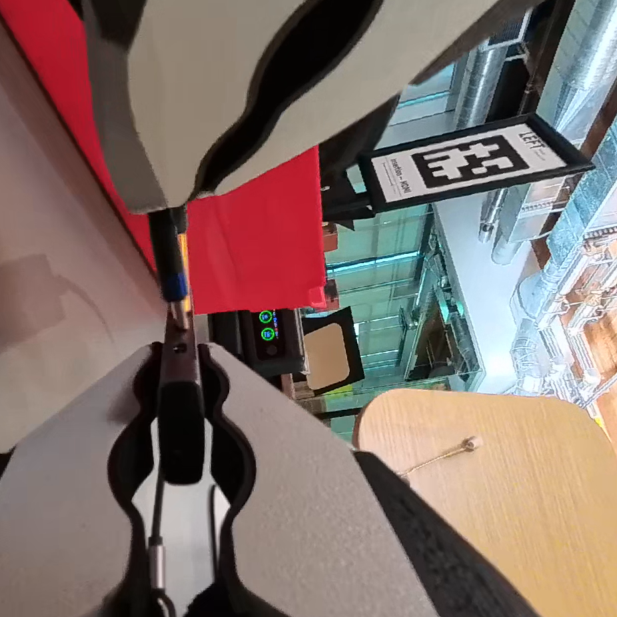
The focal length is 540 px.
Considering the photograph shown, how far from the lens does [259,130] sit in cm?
10.7

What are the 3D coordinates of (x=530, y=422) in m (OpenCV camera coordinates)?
(0.166, 0.095, 0.461)

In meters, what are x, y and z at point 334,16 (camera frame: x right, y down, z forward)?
(0.002, -0.044, 0.097)

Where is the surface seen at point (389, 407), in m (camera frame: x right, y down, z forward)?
(0.054, 0.075, 0.405)

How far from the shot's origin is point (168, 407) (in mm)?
99

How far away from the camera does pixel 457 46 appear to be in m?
0.110

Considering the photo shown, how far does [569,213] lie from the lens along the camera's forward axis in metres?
4.774

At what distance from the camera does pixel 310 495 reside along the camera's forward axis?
84 mm

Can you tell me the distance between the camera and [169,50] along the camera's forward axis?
0.078 metres

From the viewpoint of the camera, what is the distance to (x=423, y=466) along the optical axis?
0.393 m

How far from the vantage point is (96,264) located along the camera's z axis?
0.773 feet

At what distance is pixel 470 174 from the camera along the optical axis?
101.2 centimetres
